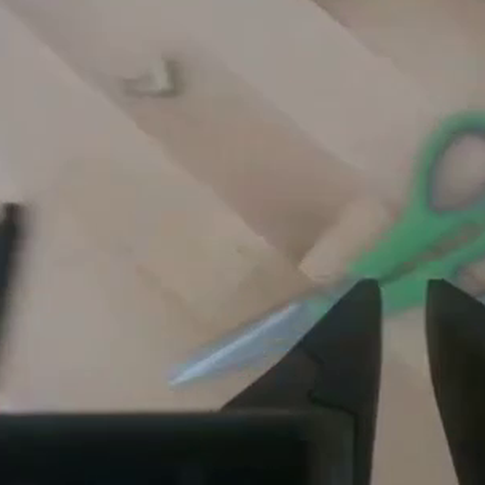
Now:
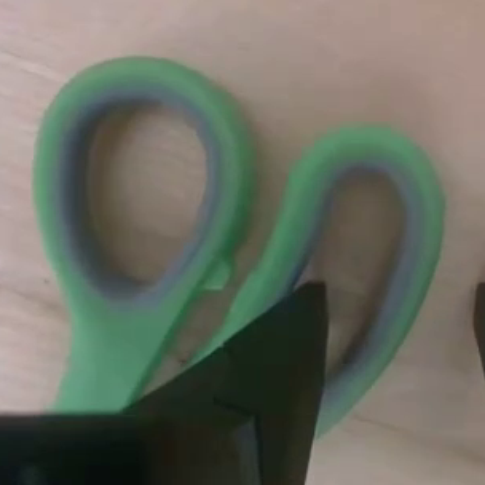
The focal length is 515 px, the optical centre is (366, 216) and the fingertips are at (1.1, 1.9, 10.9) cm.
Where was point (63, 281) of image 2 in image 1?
[416, 195]
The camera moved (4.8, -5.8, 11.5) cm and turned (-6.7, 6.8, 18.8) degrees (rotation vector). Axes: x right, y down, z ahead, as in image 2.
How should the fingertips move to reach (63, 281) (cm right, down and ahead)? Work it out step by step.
Same point in image 1: (416, 195)
Lens distortion: small
Without the rotation = (416, 195) rotated by (6.7, -6.8, -18.8) degrees = (337, 130)
Disparity in x = 337 - 63 = 274 px
Pixels from centre = 337 - 366 = -29 px
Depth = (focal length * move right - pixels from centre * move ahead) / disparity = (515 * 4.8 - (-29) * 11.5) / 274 = (2472 - (-333.5)) / 274 = 2805.5 / 274 = 10.2 cm
Right of the camera = (x - centre x) * depth / focal length = (63 - 366) * 10.2 / 515 = -6.0 cm
Down from the camera = (y - centre y) * depth / focal length = (281 - 216) * 10.2 / 515 = 1.3 cm
Offset = (right, down, depth) - fingertips = (-6.0, 1.3, 10.2) - (1.1, 1.9, 10.9) = (-7.1, -0.6, -0.7) cm
Would closing now pinch that exact spot? no
